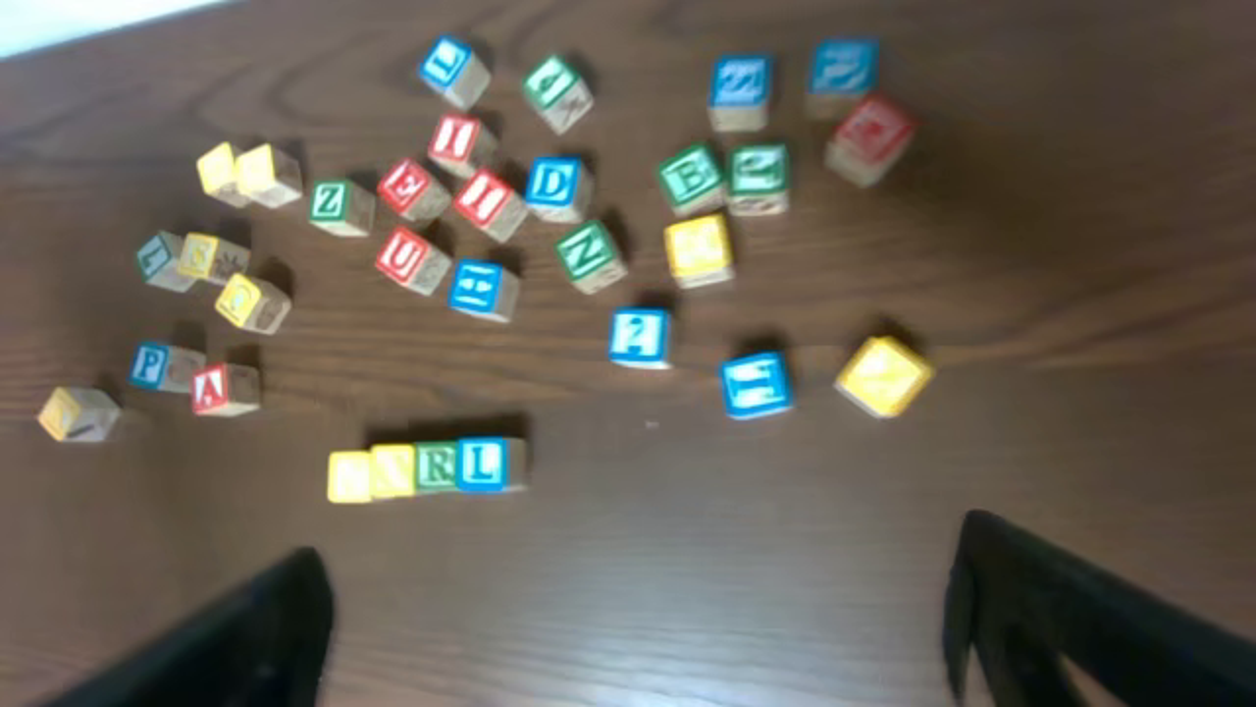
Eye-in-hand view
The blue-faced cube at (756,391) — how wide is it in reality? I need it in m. Close to 0.034 m.
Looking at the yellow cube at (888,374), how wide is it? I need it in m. That'd be about 0.034 m.
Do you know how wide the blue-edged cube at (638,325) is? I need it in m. Approximately 0.032 m.
